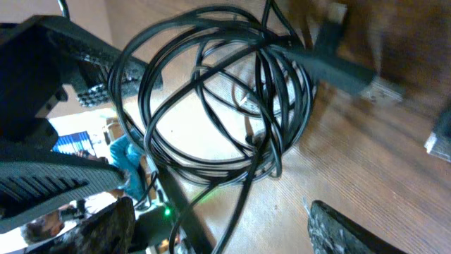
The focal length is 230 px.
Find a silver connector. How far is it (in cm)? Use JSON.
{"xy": [384, 92], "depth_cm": 10.2}
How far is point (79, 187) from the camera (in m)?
0.11
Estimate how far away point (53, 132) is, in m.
0.16
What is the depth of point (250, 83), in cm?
18.3
